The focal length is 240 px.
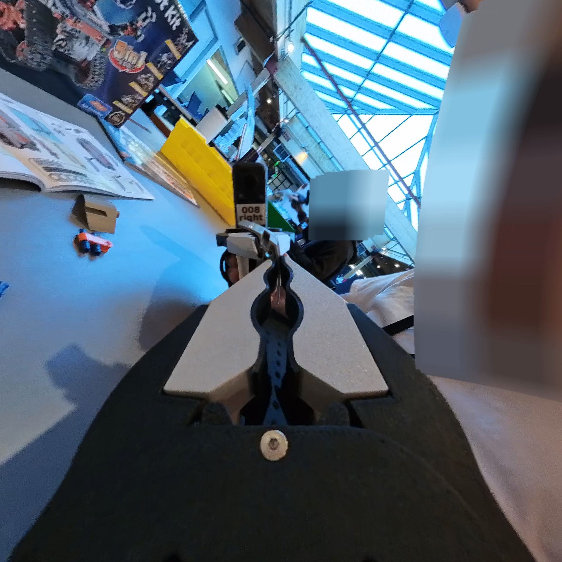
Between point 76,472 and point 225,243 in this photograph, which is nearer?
point 76,472

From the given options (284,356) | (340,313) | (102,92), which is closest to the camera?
(340,313)

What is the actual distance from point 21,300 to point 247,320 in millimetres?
137

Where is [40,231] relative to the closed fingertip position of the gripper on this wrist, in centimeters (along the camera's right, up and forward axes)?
(-17.2, 2.2, 1.7)

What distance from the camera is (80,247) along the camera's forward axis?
187 mm

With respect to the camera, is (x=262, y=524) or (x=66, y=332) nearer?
(x=262, y=524)

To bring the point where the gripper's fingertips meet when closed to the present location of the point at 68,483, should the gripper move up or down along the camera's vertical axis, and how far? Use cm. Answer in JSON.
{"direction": "down", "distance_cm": 5.6}

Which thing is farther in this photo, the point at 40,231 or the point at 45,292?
the point at 40,231

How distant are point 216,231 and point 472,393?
1.641 feet

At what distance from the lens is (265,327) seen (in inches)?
12.70

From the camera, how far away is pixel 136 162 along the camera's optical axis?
0.410 m

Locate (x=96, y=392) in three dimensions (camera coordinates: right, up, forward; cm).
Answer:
(-10.1, -6.1, 12.9)

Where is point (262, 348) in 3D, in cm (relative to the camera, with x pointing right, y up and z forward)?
(-0.6, -2.2, 7.7)

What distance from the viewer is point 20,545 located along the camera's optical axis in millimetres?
41

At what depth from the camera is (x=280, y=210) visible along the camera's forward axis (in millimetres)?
2662

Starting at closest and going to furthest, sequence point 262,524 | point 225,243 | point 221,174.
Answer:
point 262,524, point 225,243, point 221,174

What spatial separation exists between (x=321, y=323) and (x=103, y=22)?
1.572ft

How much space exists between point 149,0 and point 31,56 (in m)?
0.169

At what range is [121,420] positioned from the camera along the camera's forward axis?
58 mm

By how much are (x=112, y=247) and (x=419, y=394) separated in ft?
0.841

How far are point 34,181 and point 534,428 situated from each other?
452 mm

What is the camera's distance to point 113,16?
0.306m

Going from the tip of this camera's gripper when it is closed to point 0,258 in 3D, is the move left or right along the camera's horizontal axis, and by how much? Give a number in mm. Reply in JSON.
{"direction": "left", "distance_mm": 161}

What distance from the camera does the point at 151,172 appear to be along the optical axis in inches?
17.25

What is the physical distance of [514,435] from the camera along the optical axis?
20.2 cm

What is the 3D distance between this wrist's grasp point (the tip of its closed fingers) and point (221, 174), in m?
0.574

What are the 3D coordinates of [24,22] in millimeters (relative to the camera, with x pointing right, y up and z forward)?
(-281, 283, 258)
